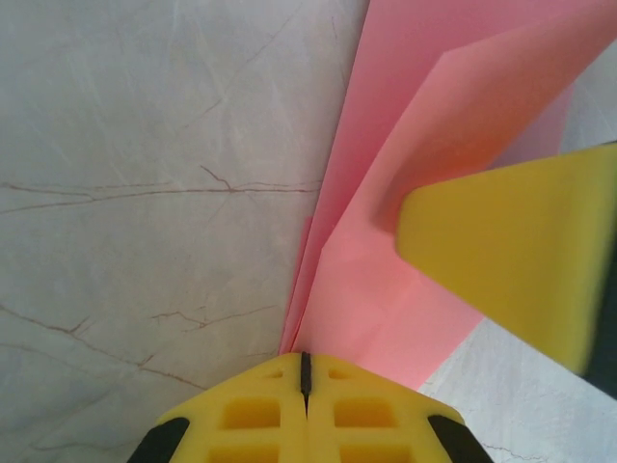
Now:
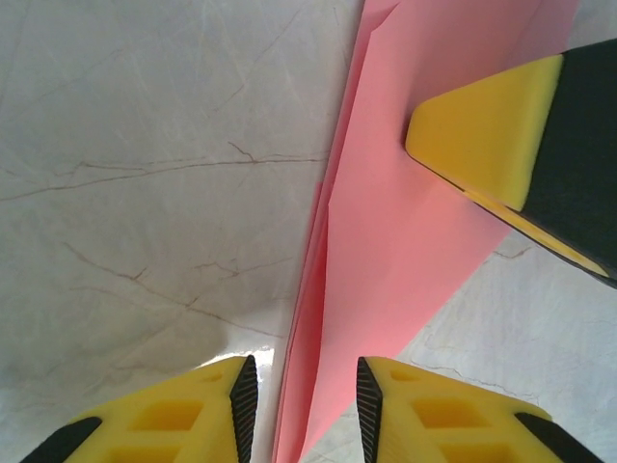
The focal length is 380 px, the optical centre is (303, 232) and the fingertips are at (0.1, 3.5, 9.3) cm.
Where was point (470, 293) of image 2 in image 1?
[476, 346]
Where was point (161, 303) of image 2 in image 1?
[105, 363]
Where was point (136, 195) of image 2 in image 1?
[78, 227]
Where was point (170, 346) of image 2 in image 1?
[113, 417]
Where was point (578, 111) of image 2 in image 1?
out of view
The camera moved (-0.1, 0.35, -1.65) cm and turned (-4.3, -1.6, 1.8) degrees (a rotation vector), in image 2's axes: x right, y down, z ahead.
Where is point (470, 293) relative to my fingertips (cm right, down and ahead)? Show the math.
Match in image 1: (476, 346)
Lens distortion: small
Corrected for the turn = (476, 346) rotated by (4.3, 1.6, -1.8) degrees = (489, 311)
Disparity in x = 489 − 470 = 19 px
Pixels from centre = 489 − 303 = 186 px
Depth = (focal length × move right − pixels from centre × move ahead) ÷ disparity = (380 × (-0.1) − 186 × (-1.65)) ÷ 19 = (-38 − (-306.9)) ÷ 19 = 268.9 ÷ 19 = 14.2 cm
Right of the camera = (x − centre x) × depth ÷ focal length = (470 − 303) × 14.2 ÷ 380 = 6.2 cm
Down from the camera = (y − centre y) × depth ÷ focal length = (293 − 232) × 14.2 ÷ 380 = 2.3 cm
Offset = (right, down, depth) − fingertips = (6.2, 2.3, 14.2) − (0.1, 3.5, 9.3) = (6.1, -1.2, 4.9) cm
Between the fingers? no
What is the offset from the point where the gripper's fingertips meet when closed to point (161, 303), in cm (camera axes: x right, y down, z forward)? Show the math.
Match in image 1: (105, 363)
Lens distortion: small
Corrected for the turn = (105, 363) rotated by (4.3, 1.6, -1.8) degrees = (126, 336)
Disparity in x = 126 − 161 = -35 px
Pixels from centre = 126 − 303 = -177 px
Depth = (focal length × move right − pixels from centre × move ahead) ÷ disparity = (380 × (-0.1) − (-177) × (-1.65)) ÷ (-35) = (-38 − 292.05) ÷ (-35) = -330.05 ÷ (-35) = 9.4 cm
Right of the camera = (x − centre x) × depth ÷ focal length = (161 − 303) × 9.4 ÷ 380 = -3.5 cm
Down from the camera = (y − centre y) × depth ÷ focal length = (303 − 232) × 9.4 ÷ 380 = 1.8 cm
Offset = (right, down, depth) − fingertips = (-3.5, 1.8, 9.4) − (0.1, 3.5, 9.3) = (-3.6, -1.7, 0.1) cm
Between the fingers? maybe
